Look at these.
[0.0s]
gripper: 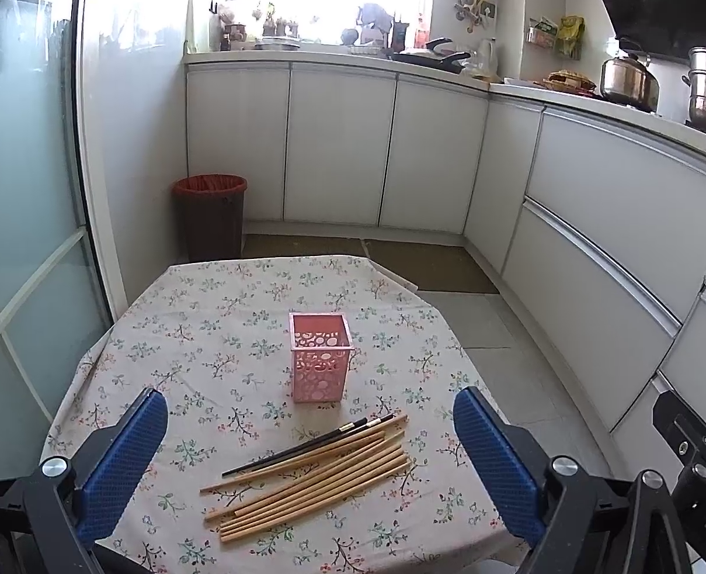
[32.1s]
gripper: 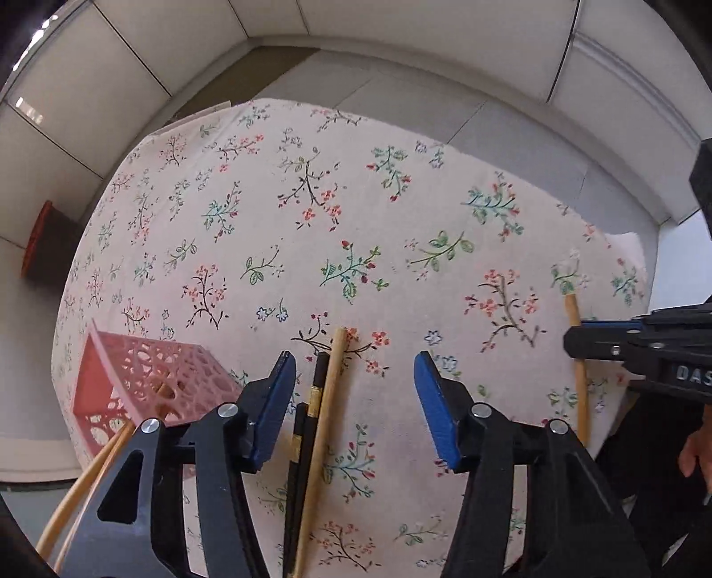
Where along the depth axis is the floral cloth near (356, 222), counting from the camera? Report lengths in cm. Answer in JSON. {"result_cm": 18.8}
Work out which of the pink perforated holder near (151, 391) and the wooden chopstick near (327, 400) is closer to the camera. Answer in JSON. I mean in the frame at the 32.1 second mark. {"result": "pink perforated holder"}
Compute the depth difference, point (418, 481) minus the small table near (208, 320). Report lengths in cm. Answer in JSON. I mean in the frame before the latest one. {"result_cm": -19.6}
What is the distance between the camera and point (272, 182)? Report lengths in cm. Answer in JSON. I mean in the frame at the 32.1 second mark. {"result_cm": 21.1}
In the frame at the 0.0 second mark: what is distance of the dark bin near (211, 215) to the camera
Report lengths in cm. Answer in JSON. {"result_cm": 113.5}
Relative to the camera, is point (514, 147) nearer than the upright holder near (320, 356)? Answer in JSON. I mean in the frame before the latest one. {"result": false}
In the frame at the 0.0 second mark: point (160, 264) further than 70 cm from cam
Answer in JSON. {"result": true}
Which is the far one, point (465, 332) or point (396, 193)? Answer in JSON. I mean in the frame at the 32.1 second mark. {"result": "point (396, 193)"}
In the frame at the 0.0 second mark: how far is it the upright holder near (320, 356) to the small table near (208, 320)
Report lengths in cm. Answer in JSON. {"result_cm": 24.5}
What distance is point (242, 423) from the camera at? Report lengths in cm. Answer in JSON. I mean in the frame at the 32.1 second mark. {"result_cm": 7.3}
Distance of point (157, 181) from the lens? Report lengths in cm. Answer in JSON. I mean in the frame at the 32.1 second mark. {"result_cm": 24.9}
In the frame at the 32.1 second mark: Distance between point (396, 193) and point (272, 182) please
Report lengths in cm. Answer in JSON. {"result_cm": 10.4}
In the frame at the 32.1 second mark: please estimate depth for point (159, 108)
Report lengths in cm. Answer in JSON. {"result_cm": 66.3}
